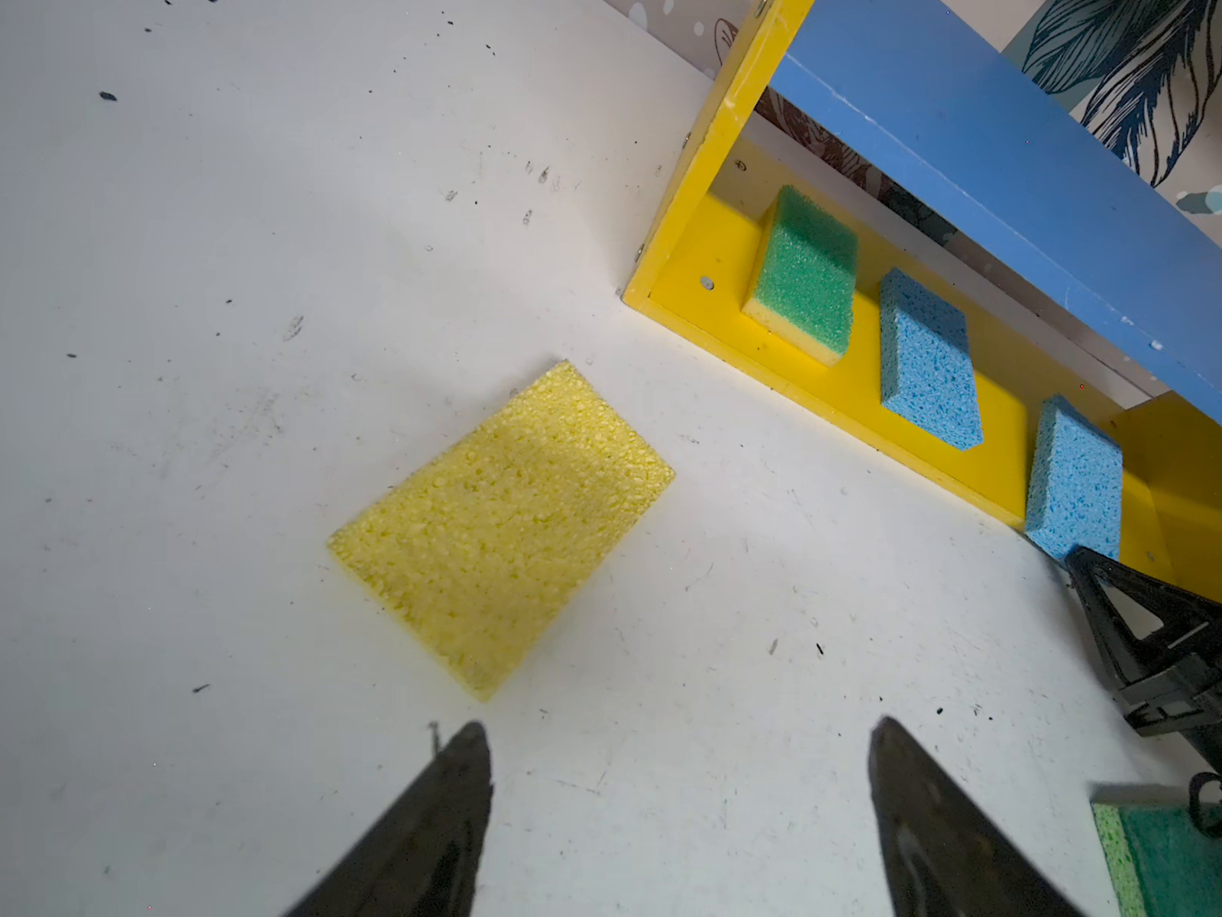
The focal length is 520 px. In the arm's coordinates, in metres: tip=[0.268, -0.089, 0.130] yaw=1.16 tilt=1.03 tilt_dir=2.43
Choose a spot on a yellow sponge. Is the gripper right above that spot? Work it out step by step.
Yellow sponge: pixel (503, 524)
Where the gripper would land: (525, 747)
Offset right in the picture ≈ -0.021 m
Offset up in the picture ≈ 0.073 m
Picture right, in the arm's axes = (cos(yaw), sin(yaw)) = (cos(1.16), sin(1.16)) = (0.399, 0.917)
Picture up, in the arm's axes = (-sin(yaw), cos(yaw)) = (-0.917, 0.399)
Move = offset right · picture right + offset up · picture up = -0.021 · (0.399, 0.917) + 0.073 · (-0.917, 0.399) = (-0.075, 0.010) m
New position = tip + move = (0.268, -0.089) + (-0.075, 0.010) = (0.193, -0.079) m
Distance to move = √((-0.075)² + 0.010²) = 0.076 m
Lined up (within 0.02 m)? 0.076 ≥ 0.02, so no
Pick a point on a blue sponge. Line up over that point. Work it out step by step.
Blue sponge: pixel (927, 358)
Where the gripper would land: (525, 747)
Offset right in the picture ≈ 0.246 m
Offset up in the picture ≈ 0.224 m
Picture right, in the arm's axes = (cos(yaw), sin(yaw)) = (cos(1.16), sin(1.16)) = (0.399, 0.917)
Picture up, in the arm's axes = (-sin(yaw), cos(yaw)) = (-0.917, 0.399)
Move = offset right · picture right + offset up · picture up = 0.246 · (0.399, 0.917) + 0.224 · (-0.917, 0.399) = (-0.107, 0.315) m
New position = tip + move = (0.268, -0.089) + (-0.107, 0.315) = (0.161, 0.226) m
Distance to move = √((-0.107)² + 0.315²) = 0.333 m
Lined up to begin with (within 0.02 m)? 0.333 ≥ 0.02, so no
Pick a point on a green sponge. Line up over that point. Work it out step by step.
Green sponge: pixel (809, 273)
Where the gripper would land: (525, 747)
Offset right in the picture ≈ 0.143 m
Offset up in the picture ≈ 0.252 m
Picture right, in the arm's axes = (cos(yaw), sin(yaw)) = (cos(1.16), sin(1.16)) = (0.399, 0.917)
Picture up, in the arm's axes = (-sin(yaw), cos(yaw)) = (-0.917, 0.399)
Move = offset right · picture right + offset up · picture up = 0.143 · (0.399, 0.917) + 0.252 · (-0.917, 0.399) = (-0.174, 0.232) m
New position = tip + move = (0.268, -0.089) + (-0.174, 0.232) = (0.094, 0.143) m
Distance to move = √((-0.174)² + 0.232²) = 0.290 m
Lined up to begin with (within 0.02 m)? 0.290 ≥ 0.02, so no
